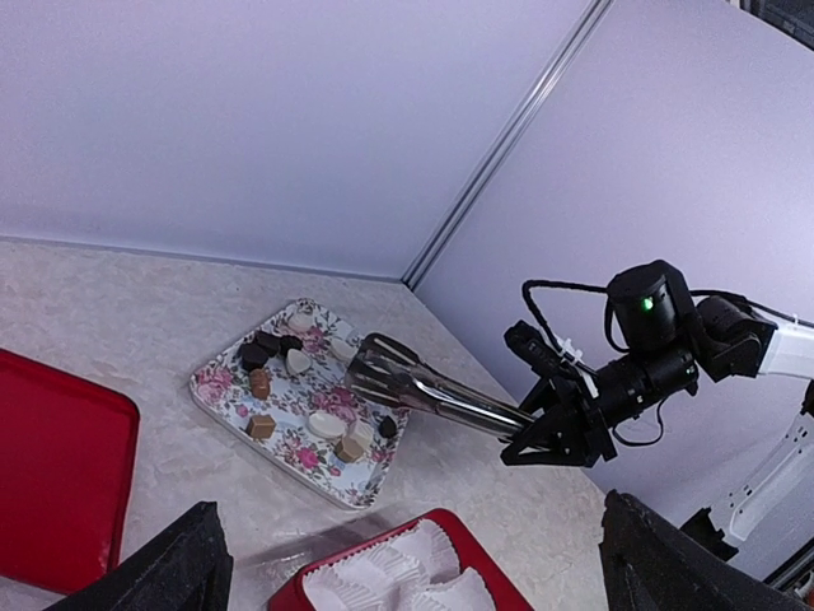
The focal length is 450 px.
- How far ahead of the fingertips, in the direction they point, is the floral tray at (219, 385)? [centimeters] Number only.
= 28.7
- Is 17 cm more than the distance from the fingertips to the chocolate at (252, 355)? (yes/no)
= No.
- Would the gripper have to move left or right to meet the floral tray?
= left
